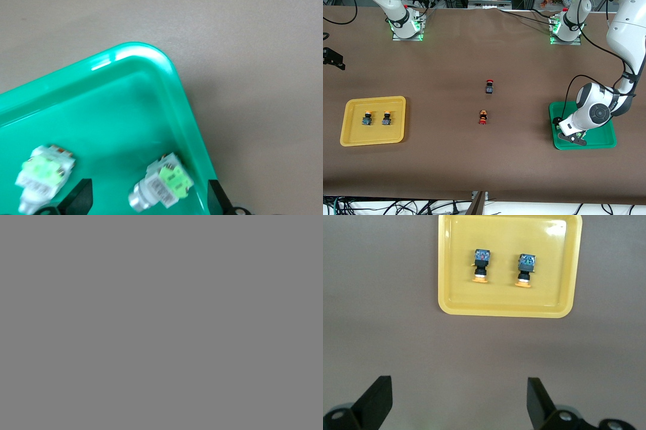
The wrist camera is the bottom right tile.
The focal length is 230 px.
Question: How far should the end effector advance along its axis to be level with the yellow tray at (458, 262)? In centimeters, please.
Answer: 43 centimeters.

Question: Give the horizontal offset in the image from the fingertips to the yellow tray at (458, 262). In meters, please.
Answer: Left by 0.03 meters.

